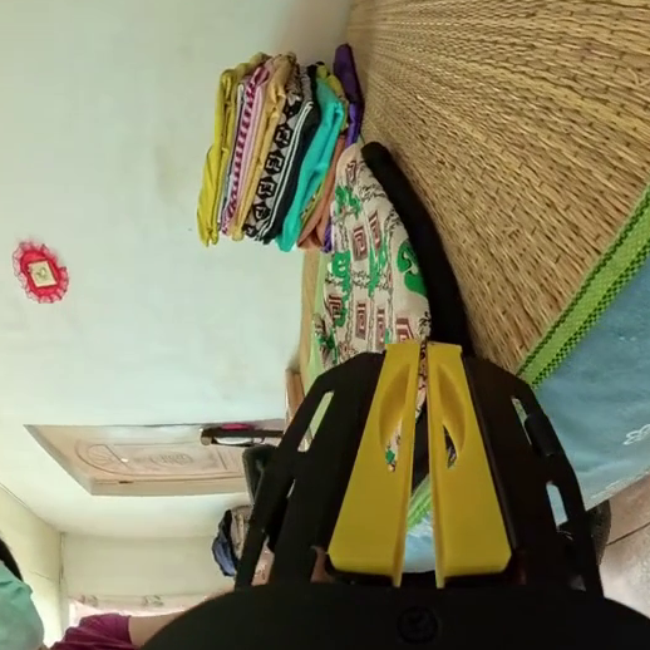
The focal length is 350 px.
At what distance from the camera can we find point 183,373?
175.9 centimetres

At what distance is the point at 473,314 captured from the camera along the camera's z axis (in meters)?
0.220

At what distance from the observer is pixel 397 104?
414 millimetres

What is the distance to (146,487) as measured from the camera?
2.687 meters

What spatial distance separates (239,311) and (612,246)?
1.511 m

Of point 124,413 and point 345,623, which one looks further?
point 124,413

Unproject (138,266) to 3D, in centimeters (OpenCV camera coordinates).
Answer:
(-74.1, -23.1, 132.4)

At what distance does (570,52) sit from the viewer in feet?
0.393

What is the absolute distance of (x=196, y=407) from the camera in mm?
1973

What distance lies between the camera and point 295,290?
4.880ft

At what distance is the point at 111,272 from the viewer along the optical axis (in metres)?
1.323

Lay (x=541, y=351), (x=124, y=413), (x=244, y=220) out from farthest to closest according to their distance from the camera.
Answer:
(x=124, y=413)
(x=244, y=220)
(x=541, y=351)

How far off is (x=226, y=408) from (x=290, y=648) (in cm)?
209.1

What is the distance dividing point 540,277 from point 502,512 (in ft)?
0.438

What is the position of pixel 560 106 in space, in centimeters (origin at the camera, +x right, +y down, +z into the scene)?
(11.0, -11.7, 13.3)

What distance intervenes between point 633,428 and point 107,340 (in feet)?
6.097

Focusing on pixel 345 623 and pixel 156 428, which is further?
pixel 156 428

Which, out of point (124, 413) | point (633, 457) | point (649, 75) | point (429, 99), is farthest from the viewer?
point (124, 413)

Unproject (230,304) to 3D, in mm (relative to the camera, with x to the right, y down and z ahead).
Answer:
(-404, -88, 1503)

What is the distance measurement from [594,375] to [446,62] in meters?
0.312

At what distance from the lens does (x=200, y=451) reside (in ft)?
7.762

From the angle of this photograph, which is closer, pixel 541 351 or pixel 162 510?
pixel 541 351

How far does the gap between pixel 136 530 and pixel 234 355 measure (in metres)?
2.948
